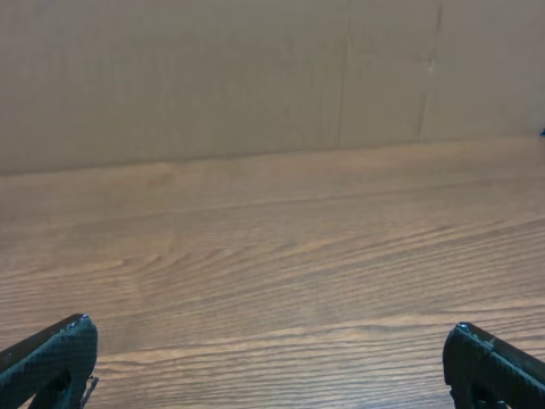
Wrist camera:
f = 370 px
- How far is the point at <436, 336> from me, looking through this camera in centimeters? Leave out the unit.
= 29.3
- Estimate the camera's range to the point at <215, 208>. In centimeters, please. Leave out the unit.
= 47.5
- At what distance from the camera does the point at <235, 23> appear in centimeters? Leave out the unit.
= 52.0
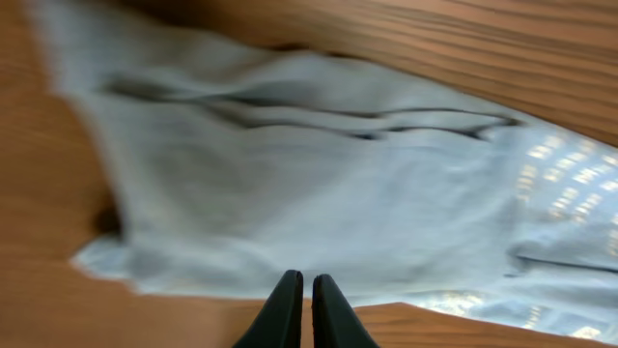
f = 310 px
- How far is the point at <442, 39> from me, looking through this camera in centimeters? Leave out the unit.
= 14.1
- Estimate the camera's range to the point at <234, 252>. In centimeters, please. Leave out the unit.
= 19.4
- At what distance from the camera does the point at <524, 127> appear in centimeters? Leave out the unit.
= 16.5
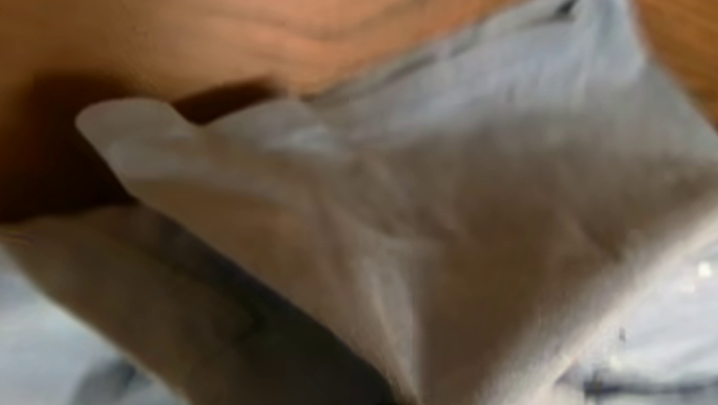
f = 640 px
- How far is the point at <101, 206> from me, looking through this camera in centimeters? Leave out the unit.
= 19.6
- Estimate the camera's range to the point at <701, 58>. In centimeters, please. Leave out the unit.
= 25.0
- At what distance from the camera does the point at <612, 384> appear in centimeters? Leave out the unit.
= 31.6
